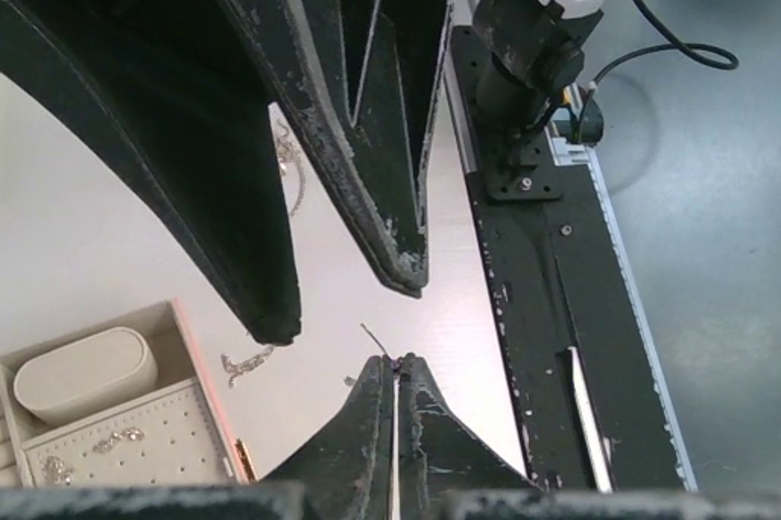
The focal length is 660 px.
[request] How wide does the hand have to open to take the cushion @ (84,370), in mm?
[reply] About 41 mm
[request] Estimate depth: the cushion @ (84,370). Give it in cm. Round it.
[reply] About 36 cm
